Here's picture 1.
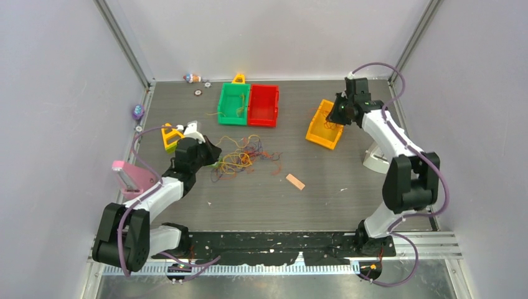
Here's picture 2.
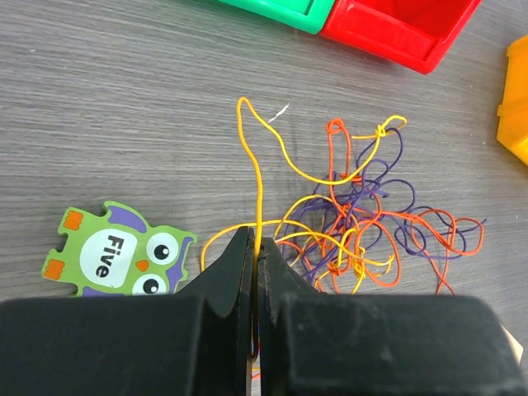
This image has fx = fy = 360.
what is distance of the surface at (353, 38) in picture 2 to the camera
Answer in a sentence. The depth is 270 millimetres.
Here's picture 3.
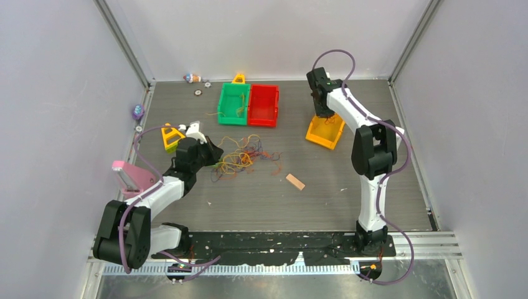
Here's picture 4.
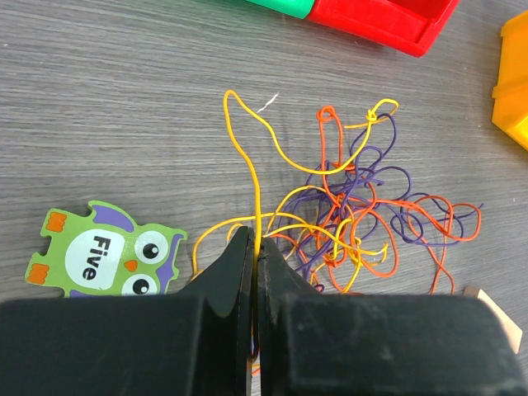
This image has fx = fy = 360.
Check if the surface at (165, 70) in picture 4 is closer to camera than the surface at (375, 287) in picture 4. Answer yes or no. yes
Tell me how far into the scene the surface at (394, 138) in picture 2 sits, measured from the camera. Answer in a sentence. It's about 320 millimetres away.
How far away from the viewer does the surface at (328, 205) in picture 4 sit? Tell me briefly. Approximately 269 millimetres.
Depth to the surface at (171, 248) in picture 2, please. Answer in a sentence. The surface at (171, 248) in picture 2 sits about 197 millimetres away.
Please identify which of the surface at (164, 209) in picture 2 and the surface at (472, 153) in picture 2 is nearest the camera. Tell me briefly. Should be the surface at (164, 209) in picture 2.
